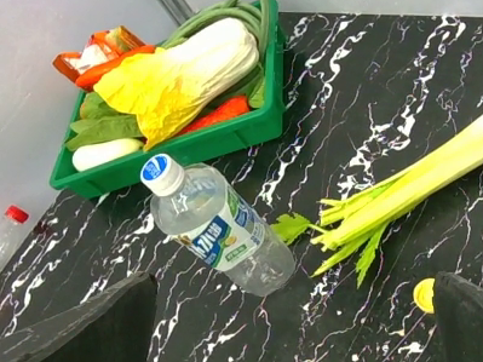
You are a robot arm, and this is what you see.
### Would a small pan to the left move the red cap at column 16, row 213 closer to the edge of the picture?
No

### If objects are stored in an array ordered by image column, with index 0 at the left, which gets the last index: the red cap at column 16, row 213 or the bottle at column 196, row 207?
The bottle

### Which would a tape measure from the camera show a smaller reading for, the red cap at column 16, row 213 or the bottle at column 196, row 207?
The bottle

### If a ripple spread out evenly in all directions from the camera, which object would it pass second, the red cap at column 16, row 213 or the bottle at column 196, row 207?
The red cap

### Discarding the one that sits lower in the picture, which of the red cap at column 16, row 213 or the yellow cap at column 423, row 292 is kept?
The red cap

